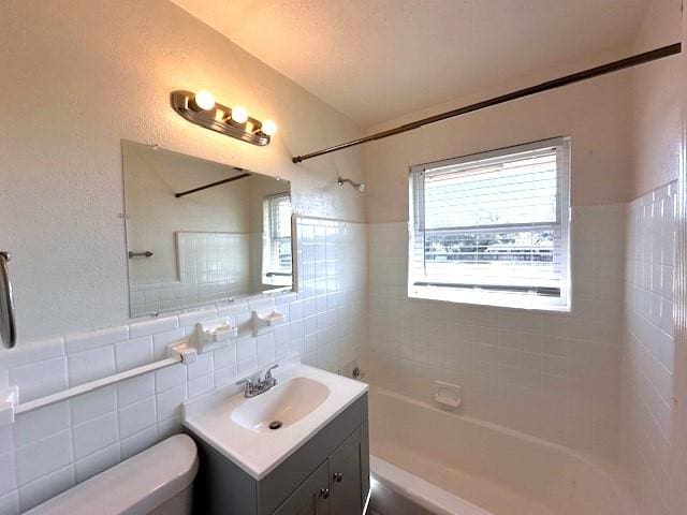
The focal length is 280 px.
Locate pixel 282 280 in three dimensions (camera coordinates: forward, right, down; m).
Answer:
(1.55, -0.33, 0.13)

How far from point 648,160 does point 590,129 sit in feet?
1.31

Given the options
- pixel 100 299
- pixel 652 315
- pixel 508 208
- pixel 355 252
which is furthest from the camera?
pixel 355 252

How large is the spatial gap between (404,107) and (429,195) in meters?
0.63

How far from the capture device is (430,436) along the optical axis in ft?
6.46

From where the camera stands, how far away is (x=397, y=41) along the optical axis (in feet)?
4.37

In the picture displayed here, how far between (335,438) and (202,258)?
36.4 inches

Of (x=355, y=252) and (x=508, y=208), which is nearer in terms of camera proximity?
(x=508, y=208)

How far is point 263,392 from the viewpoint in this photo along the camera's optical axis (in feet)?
4.31

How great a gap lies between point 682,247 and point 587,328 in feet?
4.29

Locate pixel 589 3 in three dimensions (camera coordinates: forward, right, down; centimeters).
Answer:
(114, 98, -101)

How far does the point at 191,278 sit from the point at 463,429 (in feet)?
6.22

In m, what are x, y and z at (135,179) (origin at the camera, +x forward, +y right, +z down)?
(1.01, -0.74, -0.28)

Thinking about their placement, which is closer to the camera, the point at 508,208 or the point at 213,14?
the point at 213,14

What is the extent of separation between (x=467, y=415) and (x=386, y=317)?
83 cm

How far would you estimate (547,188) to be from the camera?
1.66m

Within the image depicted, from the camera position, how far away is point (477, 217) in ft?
6.18

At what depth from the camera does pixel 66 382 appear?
0.83m

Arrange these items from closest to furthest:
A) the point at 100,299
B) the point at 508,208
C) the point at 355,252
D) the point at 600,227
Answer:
the point at 100,299, the point at 600,227, the point at 508,208, the point at 355,252

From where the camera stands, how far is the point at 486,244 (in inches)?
73.8

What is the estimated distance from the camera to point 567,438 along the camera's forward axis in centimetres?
162

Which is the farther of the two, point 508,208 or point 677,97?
point 508,208

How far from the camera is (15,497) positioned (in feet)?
2.44
